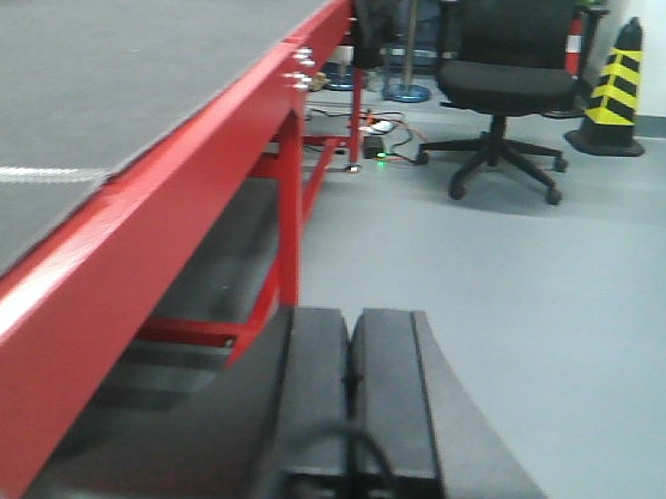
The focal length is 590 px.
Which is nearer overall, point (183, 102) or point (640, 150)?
point (183, 102)

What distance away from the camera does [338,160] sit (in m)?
2.678

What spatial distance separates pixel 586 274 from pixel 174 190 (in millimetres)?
1660

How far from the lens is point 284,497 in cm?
7.5

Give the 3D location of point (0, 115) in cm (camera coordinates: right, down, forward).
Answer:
(-34.8, -14.1, 62.0)

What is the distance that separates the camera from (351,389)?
9.7 centimetres

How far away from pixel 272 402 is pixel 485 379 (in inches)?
56.76

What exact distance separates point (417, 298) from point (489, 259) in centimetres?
35.8

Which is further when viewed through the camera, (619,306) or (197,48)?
(619,306)

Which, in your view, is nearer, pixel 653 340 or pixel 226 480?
pixel 226 480

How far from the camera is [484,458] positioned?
0.080 meters

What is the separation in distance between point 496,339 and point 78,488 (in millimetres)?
1606

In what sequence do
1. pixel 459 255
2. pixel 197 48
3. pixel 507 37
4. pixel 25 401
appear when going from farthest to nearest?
pixel 507 37 → pixel 459 255 → pixel 197 48 → pixel 25 401

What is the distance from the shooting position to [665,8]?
270.8 cm

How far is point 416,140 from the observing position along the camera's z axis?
2.923 metres

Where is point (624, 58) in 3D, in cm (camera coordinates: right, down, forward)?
(133.0, -87.6, 266.6)

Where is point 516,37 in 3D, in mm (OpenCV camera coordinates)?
(750, -866, 2378)

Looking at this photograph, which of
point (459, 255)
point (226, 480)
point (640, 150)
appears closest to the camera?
point (226, 480)

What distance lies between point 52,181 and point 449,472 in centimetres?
45.5

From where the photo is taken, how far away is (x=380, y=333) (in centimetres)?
11.0

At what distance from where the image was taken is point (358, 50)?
1935mm

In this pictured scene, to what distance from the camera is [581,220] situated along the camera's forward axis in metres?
2.197

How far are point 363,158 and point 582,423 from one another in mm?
1649
